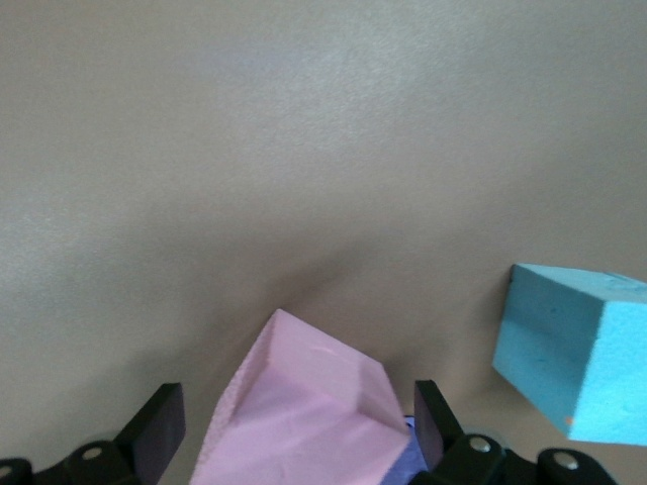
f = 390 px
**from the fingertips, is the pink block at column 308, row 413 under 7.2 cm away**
Yes

